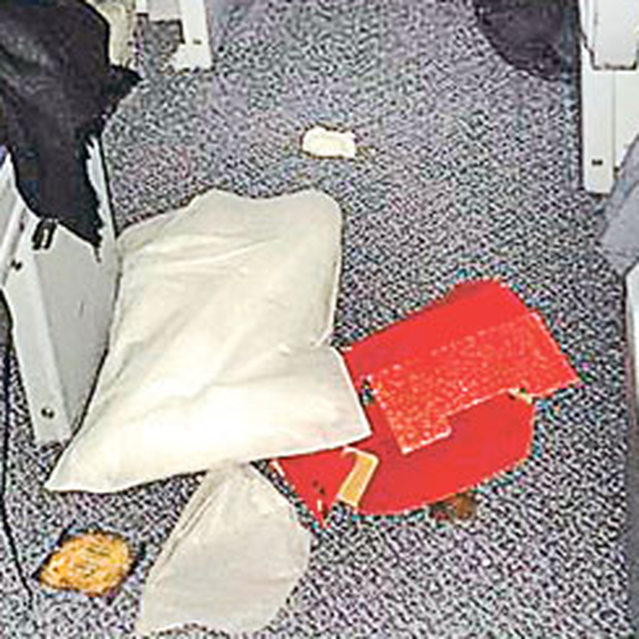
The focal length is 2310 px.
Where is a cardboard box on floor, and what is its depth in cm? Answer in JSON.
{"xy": [436, 405], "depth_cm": 204.8}
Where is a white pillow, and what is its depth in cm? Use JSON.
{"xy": [220, 345], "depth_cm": 205.3}
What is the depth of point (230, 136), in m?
2.450
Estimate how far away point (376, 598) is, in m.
1.917
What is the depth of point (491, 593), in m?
1.905
